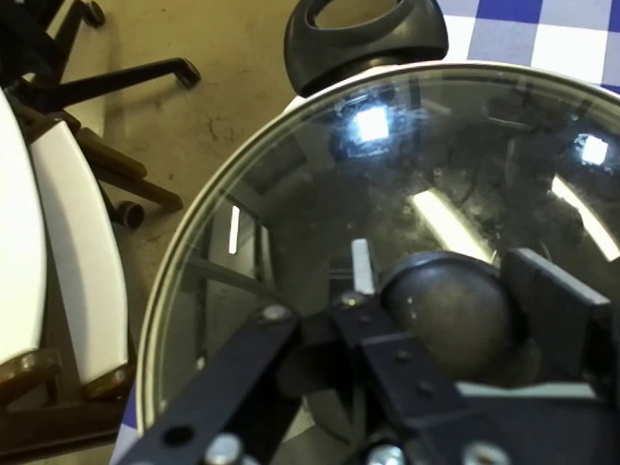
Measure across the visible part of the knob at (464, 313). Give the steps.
Real size ≈ 4.2 cm
Opposite edges: (408, 257), (510, 360)
Size in pixels = √((510 - 408)² + (360 - 257)²) = 145 px
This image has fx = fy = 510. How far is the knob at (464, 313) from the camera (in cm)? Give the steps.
Distance = focal length × real size / size in pixels = 510 × 4.2 / 145 = 14.8 cm
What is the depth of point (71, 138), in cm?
78.9
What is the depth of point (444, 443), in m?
0.07
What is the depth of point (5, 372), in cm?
48.3
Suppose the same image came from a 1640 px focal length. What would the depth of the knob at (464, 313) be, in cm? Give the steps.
Distance = focal length × real size / size in pixels = 1640 × 4.2 / 145 = 47.5 cm
